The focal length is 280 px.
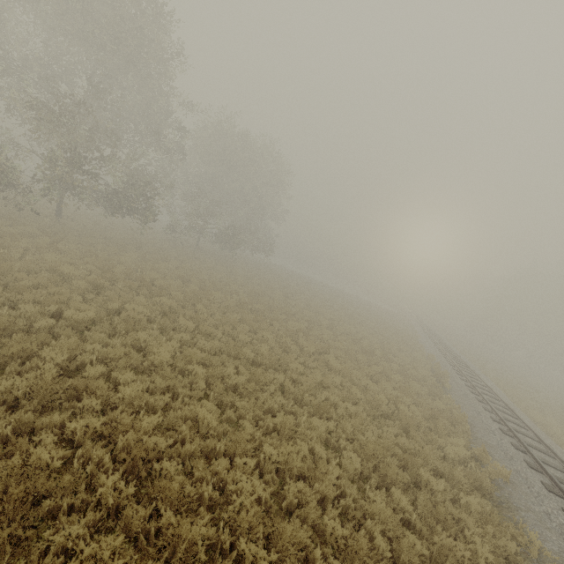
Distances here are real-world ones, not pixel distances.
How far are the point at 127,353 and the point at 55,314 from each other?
318 cm

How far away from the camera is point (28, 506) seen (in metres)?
3.71

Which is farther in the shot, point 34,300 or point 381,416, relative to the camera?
point 381,416

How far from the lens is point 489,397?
17.6 m

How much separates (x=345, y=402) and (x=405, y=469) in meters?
2.45

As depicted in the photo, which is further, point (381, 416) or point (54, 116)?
point (54, 116)

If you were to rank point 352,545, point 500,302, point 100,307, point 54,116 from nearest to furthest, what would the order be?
point 352,545
point 100,307
point 54,116
point 500,302

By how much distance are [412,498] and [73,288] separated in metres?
13.4

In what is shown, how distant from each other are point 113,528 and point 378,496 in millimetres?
5268

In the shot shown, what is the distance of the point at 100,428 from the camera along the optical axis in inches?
218

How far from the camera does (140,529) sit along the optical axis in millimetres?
4348

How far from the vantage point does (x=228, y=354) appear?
11.1m

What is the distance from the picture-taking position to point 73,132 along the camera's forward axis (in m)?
16.7

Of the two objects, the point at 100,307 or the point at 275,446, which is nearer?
the point at 275,446

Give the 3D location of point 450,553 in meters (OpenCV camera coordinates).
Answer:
(3.41, 5.49, 5.70)

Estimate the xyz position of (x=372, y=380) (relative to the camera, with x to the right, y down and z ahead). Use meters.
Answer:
(4.60, 5.01, 14.37)

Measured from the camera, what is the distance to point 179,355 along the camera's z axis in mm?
9438

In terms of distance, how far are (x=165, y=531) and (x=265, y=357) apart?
24.0 ft

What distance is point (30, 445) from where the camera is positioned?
469 cm

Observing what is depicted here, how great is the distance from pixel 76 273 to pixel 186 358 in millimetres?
6978

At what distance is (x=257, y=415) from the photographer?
801cm

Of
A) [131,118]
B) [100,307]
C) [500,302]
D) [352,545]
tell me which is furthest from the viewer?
[500,302]
